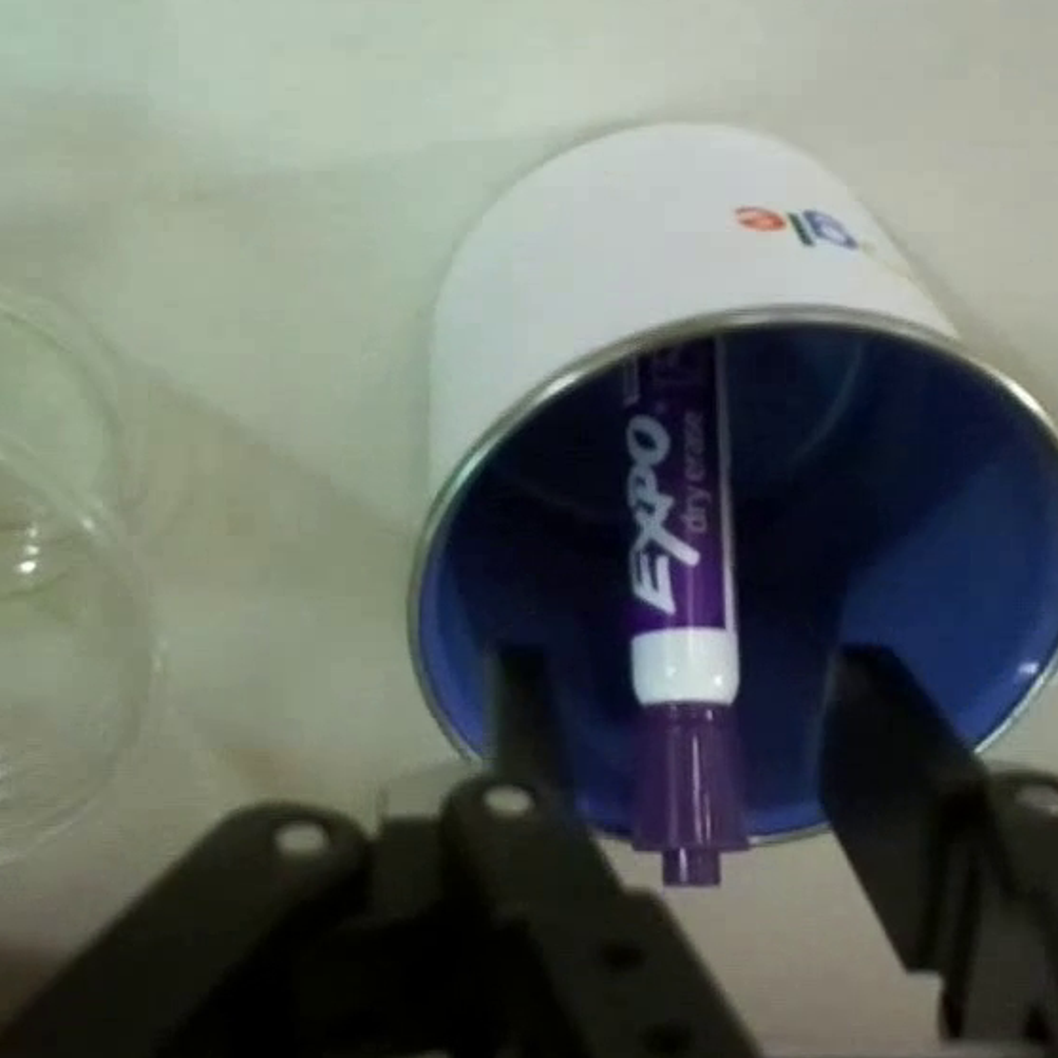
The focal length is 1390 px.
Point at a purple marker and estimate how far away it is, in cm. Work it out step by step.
Location: (679, 559)
Opposite edges: (631, 616), (734, 611)
Span in pixels = √((734 - 631)² + (616 - 611)²) = 103 px
Actual span ≈ 1.7 cm
Distance from the camera = focal length × actual span / span in pixels = 1390 × 1.7 / 103 = 22.9 cm
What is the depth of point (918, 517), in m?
0.243
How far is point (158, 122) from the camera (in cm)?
24.1
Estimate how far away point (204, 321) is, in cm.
26.3
